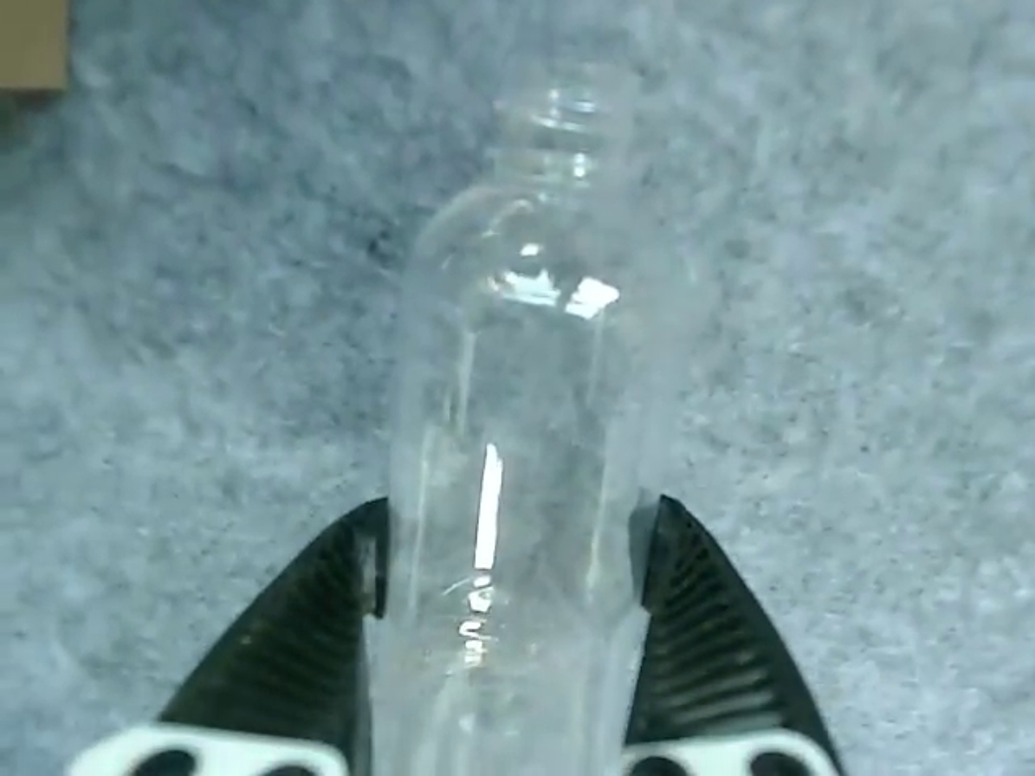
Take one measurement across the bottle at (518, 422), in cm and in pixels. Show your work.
Physical size ≈ 4.4 cm
Edge pixels: (395, 413), (648, 432)
Size in pixels = sqrt((648 - 395)^2 + (432 - 413)^2) = 254 px
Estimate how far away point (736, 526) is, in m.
0.139
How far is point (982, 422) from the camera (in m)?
0.130
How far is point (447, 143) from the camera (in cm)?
11.3
